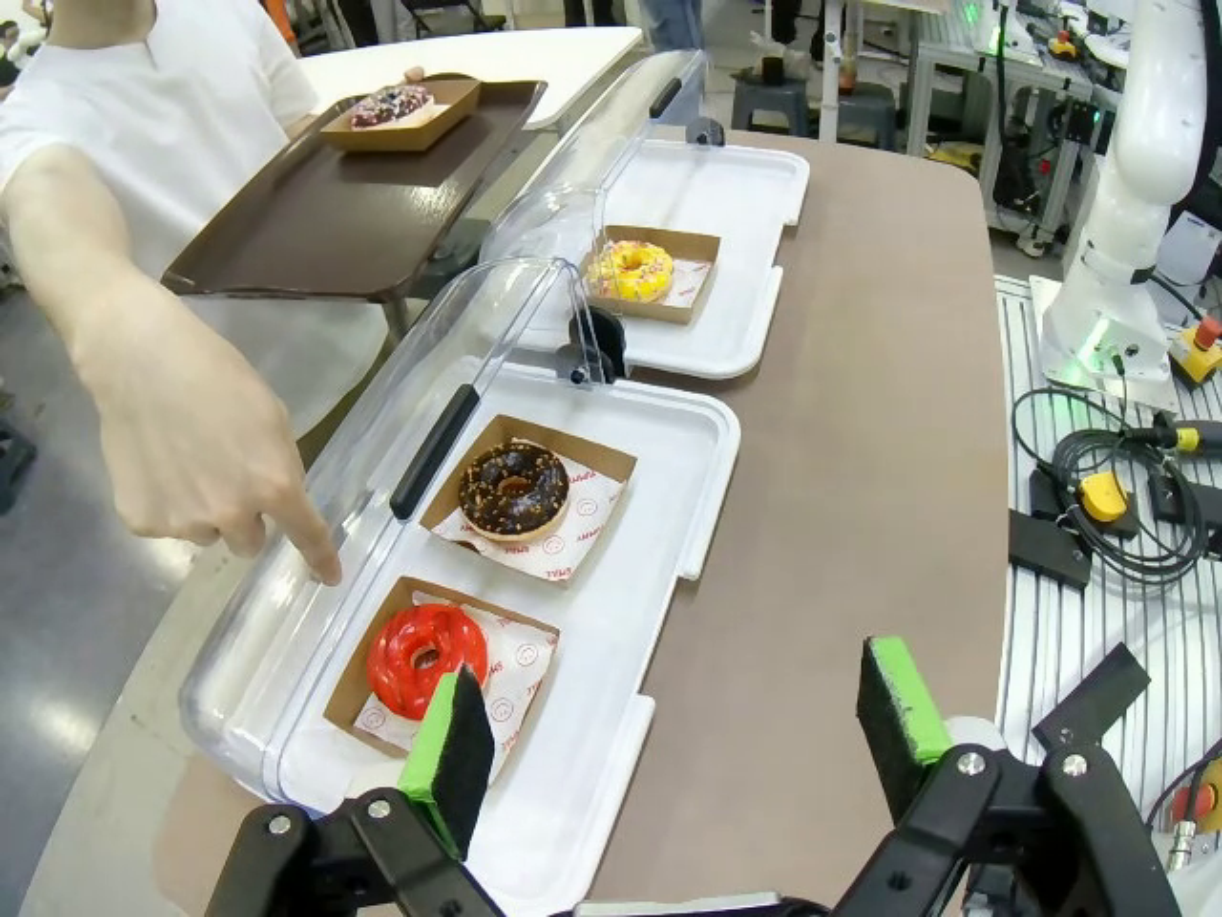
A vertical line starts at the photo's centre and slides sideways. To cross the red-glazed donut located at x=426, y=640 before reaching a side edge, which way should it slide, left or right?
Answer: Left
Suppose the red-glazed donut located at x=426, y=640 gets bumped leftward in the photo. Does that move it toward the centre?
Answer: No
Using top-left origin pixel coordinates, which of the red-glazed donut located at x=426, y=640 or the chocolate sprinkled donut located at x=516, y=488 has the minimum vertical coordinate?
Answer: The chocolate sprinkled donut
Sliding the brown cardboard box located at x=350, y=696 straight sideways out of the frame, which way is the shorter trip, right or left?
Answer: Left
